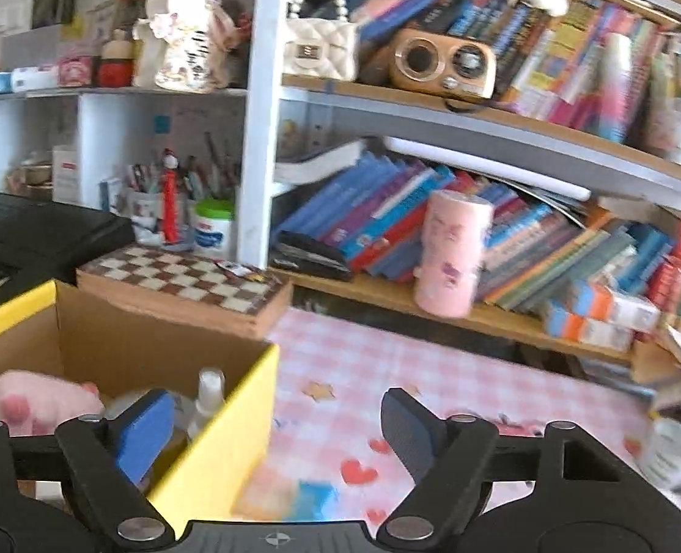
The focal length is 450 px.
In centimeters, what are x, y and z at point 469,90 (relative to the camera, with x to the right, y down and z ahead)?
(17.6, -24.1, 54.9)

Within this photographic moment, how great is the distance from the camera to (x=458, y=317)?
63.3 centimetres

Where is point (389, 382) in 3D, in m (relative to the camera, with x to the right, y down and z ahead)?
(0.060, 0.124, 0.528)

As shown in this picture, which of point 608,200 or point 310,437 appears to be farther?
point 608,200

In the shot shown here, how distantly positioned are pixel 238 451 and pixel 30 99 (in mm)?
1154

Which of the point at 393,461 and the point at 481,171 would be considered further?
the point at 481,171

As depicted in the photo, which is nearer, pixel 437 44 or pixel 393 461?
pixel 393 461

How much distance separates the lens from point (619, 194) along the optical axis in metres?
0.669

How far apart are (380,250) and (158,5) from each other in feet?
1.647

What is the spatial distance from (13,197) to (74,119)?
0.335 m

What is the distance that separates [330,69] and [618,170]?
0.464m

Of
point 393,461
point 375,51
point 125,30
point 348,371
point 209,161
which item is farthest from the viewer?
point 209,161

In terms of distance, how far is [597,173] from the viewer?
0.674 m

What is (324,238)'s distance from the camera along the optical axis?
2.374 ft

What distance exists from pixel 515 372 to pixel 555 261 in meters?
0.181

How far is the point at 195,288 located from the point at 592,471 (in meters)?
0.557

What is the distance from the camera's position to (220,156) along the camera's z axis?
87.2 centimetres

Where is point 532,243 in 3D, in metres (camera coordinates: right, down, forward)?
(0.293, -0.050, 0.651)

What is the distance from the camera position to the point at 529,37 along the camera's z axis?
21.94 inches

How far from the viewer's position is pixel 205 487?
24.5 centimetres

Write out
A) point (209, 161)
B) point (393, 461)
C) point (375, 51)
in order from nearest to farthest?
point (393, 461)
point (375, 51)
point (209, 161)

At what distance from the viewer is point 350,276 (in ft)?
2.275

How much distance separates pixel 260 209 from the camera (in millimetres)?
646
